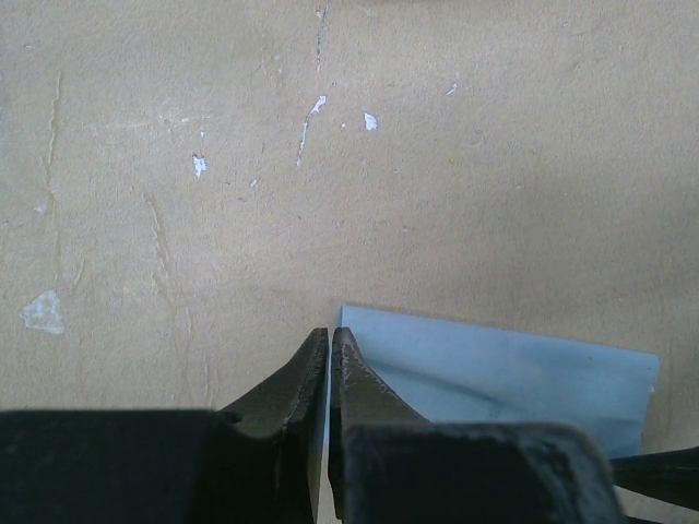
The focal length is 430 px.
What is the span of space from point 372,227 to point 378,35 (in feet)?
0.260

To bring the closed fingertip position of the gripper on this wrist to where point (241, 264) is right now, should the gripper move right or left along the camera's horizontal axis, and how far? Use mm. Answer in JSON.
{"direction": "left", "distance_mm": 38}

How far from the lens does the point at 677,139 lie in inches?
7.15

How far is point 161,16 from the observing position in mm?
169

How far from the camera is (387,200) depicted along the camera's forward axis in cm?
17.5

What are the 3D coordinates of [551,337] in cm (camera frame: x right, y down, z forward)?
(8.2, 3.0, 17.7)

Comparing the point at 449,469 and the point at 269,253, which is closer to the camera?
the point at 449,469

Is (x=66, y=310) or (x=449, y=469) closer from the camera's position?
(x=449, y=469)

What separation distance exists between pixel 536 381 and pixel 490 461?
0.529 ft

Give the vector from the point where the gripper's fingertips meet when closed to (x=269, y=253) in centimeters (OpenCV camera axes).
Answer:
(-2.7, -3.0, 2.4)

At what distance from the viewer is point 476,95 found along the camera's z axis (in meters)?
0.176

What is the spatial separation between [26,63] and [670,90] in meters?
0.266

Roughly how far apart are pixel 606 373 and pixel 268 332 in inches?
5.65

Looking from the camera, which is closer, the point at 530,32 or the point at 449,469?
the point at 449,469

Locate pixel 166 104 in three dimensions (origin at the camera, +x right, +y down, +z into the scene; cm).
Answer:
(-7.6, -6.5, 16.9)

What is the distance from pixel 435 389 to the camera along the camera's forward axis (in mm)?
175

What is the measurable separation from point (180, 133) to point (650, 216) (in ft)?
0.658

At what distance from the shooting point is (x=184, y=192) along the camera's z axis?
170mm

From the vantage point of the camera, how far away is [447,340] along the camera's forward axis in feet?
0.570

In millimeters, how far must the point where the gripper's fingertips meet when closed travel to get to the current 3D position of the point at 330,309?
27

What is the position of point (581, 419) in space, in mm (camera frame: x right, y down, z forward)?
(96, 65, 178)

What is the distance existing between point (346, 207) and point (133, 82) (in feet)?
0.325

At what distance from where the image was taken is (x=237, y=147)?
0.171 m

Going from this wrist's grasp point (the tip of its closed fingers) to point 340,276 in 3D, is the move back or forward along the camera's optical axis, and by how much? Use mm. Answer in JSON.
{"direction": "forward", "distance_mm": 26}

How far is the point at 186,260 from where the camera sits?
17.1 cm
